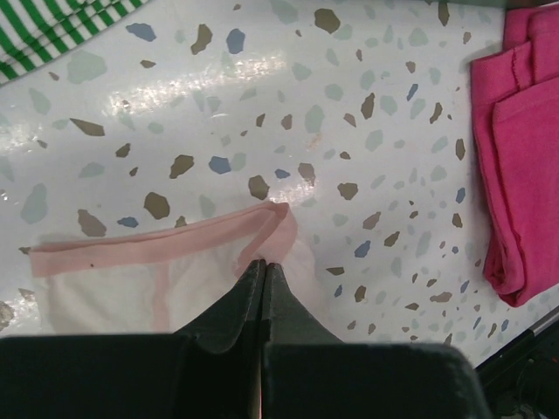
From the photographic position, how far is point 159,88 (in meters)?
0.210

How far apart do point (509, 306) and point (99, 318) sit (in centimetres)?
43.8

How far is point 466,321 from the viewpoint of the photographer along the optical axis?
381mm

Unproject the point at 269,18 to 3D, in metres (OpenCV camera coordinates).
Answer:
(-0.011, -0.130, 0.227)

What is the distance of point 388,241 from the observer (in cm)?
30.9

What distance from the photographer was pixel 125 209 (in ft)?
0.709

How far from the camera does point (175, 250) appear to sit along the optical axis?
23.4 cm

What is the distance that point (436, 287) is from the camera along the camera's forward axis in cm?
34.8

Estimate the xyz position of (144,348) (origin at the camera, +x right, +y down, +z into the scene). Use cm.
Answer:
(-1.4, 1.3, 3.3)

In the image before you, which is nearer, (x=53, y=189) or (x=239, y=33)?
(x=53, y=189)

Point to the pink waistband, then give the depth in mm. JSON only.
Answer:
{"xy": [175, 236], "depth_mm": 232}

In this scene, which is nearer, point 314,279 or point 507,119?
point 314,279

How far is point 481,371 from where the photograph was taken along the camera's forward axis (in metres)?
0.407

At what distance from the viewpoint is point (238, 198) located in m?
0.245

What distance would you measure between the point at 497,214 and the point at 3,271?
39.1 centimetres

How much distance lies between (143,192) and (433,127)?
0.248 m

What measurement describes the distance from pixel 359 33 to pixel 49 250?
0.850 feet
